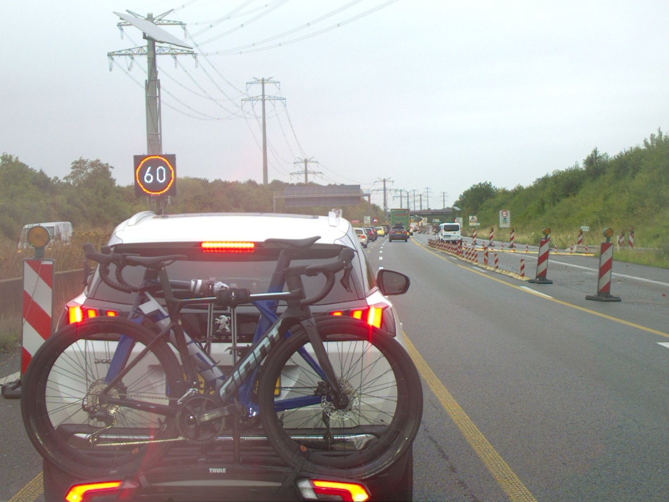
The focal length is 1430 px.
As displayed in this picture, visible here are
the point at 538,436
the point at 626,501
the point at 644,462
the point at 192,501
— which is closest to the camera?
the point at 192,501

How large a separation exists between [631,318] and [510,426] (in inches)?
522

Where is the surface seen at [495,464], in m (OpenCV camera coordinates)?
(1.04, 1.37, 9.25)

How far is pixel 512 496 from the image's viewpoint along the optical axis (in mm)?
8070

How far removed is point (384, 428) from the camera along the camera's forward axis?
6.54 meters

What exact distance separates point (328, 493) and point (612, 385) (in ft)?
27.7

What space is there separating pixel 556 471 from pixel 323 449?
2.97 metres

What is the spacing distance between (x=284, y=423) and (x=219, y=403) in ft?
1.63

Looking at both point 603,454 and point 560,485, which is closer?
point 560,485

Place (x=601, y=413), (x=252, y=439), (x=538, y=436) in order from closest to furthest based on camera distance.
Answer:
(x=252, y=439) → (x=538, y=436) → (x=601, y=413)

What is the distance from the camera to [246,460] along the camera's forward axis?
5.81 m

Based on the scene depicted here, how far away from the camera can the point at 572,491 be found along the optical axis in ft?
27.2

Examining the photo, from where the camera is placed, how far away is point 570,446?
1003cm

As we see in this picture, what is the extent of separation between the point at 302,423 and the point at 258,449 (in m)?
0.55

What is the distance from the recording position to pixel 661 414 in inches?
456

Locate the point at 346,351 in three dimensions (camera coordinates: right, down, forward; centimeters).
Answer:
(5, 43, 614)

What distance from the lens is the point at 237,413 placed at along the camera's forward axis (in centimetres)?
590

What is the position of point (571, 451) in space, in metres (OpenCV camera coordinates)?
(1.61, 1.35, 9.77)

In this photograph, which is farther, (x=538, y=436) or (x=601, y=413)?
(x=601, y=413)

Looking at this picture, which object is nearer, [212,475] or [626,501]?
[212,475]

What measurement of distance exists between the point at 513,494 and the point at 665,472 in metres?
1.31

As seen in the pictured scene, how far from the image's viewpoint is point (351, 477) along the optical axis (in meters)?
5.85

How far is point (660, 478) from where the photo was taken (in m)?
8.64
